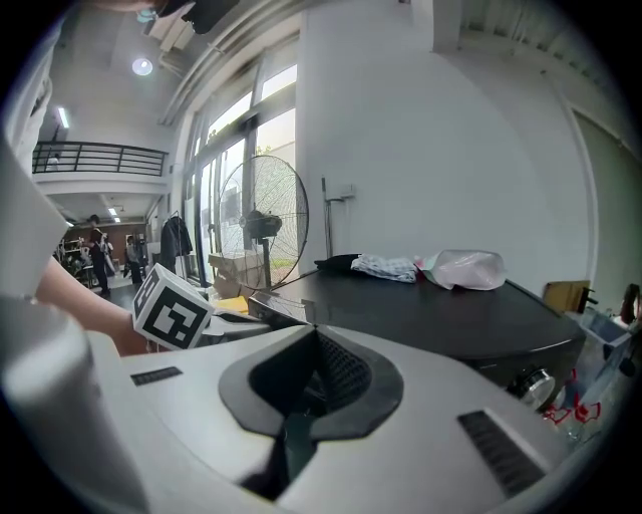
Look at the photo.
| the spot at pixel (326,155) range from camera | 0.913 m |
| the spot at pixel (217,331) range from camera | 0.152 m |
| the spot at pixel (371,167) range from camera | 0.807 m |
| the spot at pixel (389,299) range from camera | 0.265 m |
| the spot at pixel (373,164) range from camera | 0.798 m |
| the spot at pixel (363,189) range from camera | 0.847 m |
